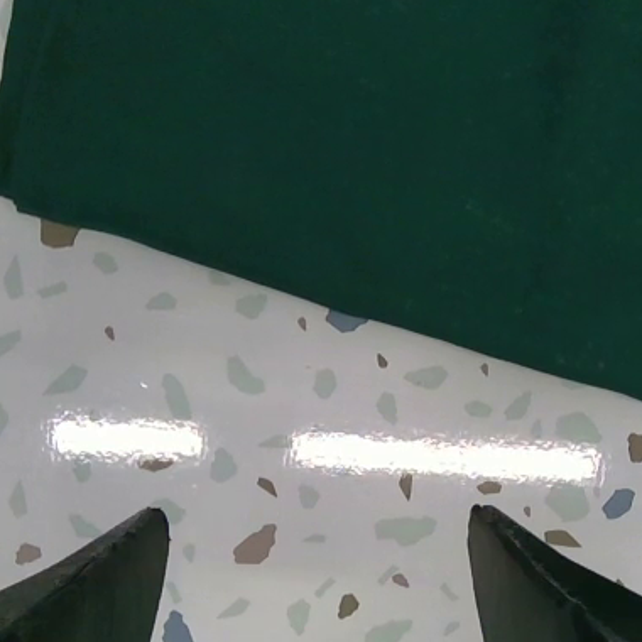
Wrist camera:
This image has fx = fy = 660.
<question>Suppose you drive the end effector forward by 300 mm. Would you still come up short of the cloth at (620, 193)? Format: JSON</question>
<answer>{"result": false}</answer>
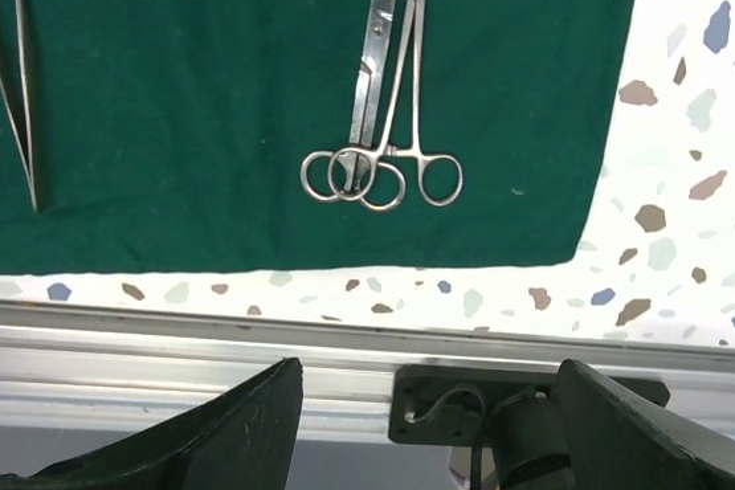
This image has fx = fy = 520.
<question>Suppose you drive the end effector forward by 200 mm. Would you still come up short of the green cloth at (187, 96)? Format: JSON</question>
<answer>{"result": false}</answer>
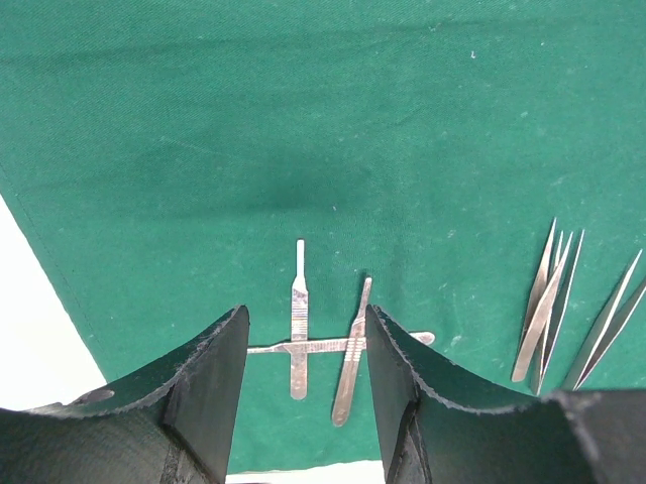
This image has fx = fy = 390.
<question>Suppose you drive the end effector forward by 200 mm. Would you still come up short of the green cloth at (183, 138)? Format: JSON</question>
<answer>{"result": false}</answer>
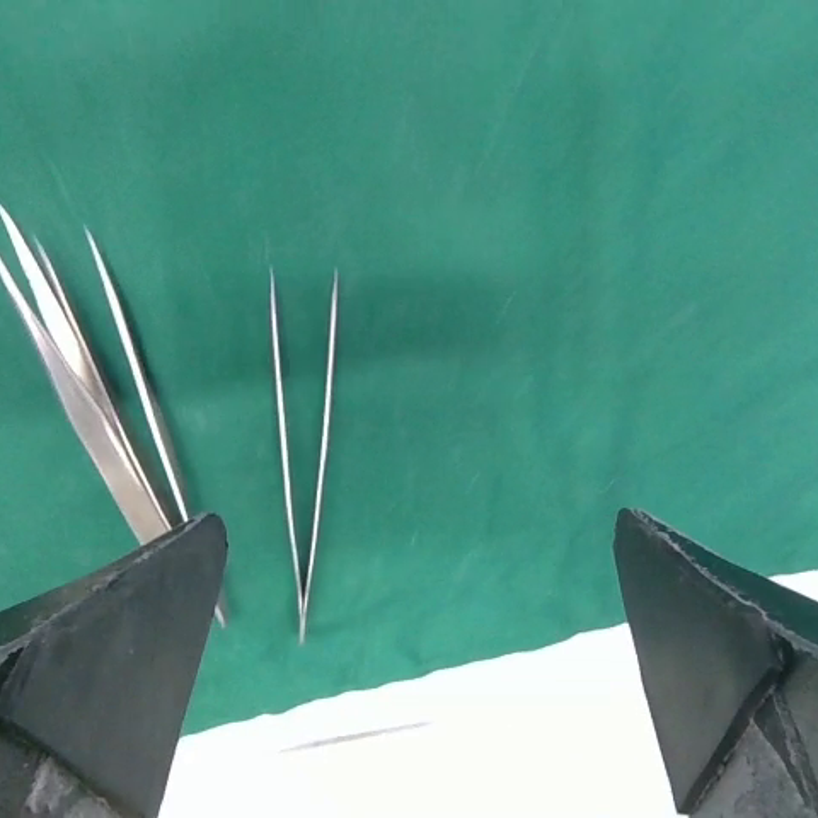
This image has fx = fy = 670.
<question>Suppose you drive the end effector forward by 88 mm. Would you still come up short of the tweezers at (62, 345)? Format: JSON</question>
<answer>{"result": false}</answer>
